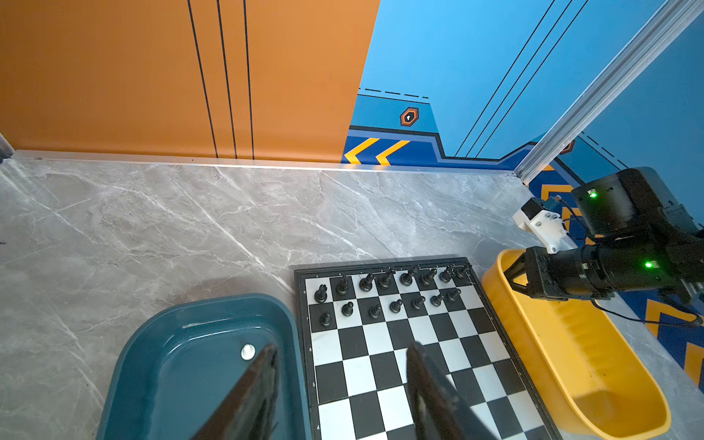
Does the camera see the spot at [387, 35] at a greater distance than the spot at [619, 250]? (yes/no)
Yes.
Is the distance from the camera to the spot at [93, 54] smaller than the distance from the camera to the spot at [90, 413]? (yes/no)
No.
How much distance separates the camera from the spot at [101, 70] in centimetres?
It's about 37.7 cm away.
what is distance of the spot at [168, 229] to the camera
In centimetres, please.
Maybe 38.4 cm.
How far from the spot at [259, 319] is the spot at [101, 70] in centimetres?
About 42.8 cm.
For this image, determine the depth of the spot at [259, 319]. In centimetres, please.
The camera is 31.1 cm from the spot at [259, 319].
